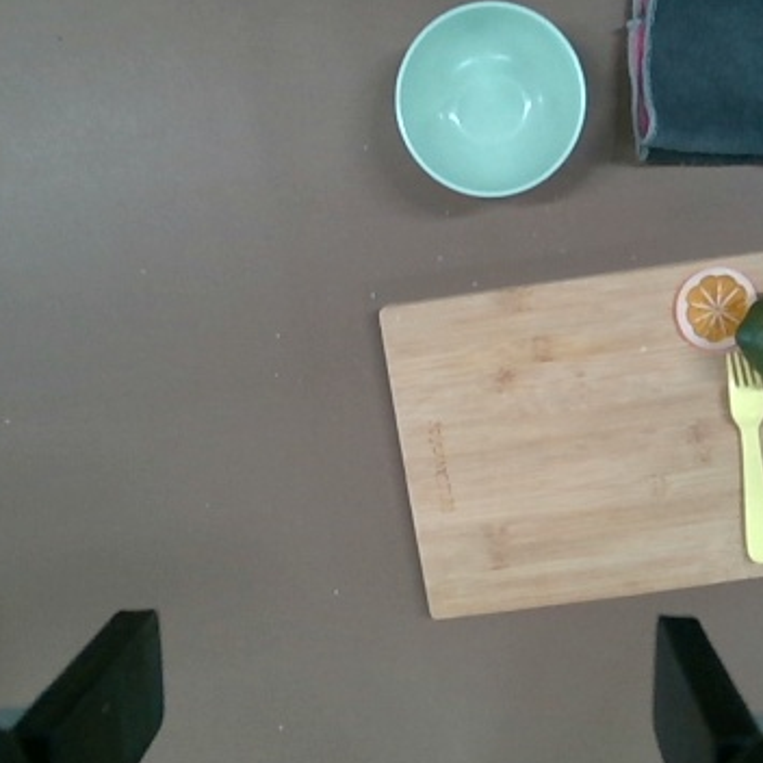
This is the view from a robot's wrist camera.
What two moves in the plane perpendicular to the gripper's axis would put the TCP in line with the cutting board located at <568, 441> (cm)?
8.5 right; 7.0 down
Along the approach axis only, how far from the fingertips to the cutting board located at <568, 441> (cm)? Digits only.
43.5
